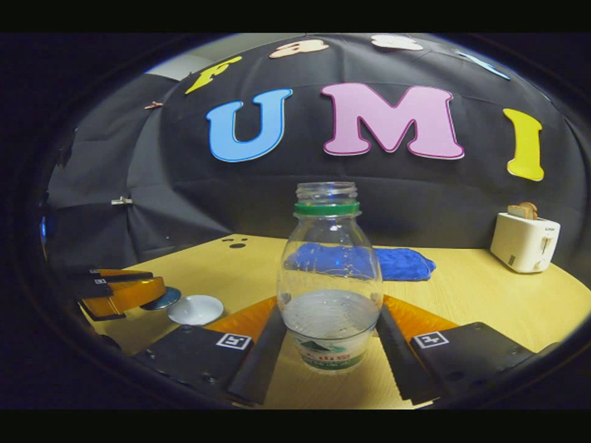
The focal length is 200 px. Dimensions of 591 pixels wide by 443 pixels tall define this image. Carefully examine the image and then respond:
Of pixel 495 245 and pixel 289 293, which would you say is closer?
pixel 289 293

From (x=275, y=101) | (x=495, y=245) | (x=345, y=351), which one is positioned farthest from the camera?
(x=275, y=101)

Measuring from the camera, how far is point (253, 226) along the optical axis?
75.0cm

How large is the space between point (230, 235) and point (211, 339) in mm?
806

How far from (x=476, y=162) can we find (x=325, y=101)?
0.488 meters

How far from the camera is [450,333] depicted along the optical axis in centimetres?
6.1

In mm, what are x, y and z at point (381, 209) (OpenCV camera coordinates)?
(250, -41, 536)

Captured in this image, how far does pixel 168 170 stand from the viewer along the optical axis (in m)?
0.853

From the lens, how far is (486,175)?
0.351m

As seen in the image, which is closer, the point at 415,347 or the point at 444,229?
the point at 415,347

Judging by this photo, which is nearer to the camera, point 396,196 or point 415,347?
point 415,347

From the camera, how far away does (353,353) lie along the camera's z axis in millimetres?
113

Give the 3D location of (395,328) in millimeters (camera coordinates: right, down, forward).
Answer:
(56, 73, 89)

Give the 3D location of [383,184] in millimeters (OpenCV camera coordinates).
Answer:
(244, -120, 503)

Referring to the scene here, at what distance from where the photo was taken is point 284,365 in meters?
0.168

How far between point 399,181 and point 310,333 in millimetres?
510

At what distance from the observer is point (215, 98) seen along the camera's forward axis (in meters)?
0.612

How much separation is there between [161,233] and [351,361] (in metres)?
1.151

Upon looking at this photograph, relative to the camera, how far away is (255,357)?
73 mm

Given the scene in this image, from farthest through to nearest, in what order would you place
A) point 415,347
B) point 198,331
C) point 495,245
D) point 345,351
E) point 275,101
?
point 275,101 > point 495,245 > point 345,351 > point 198,331 > point 415,347

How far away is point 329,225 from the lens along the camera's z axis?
11.0 centimetres

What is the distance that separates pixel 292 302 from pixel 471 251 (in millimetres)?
630

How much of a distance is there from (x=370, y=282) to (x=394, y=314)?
0.116 ft
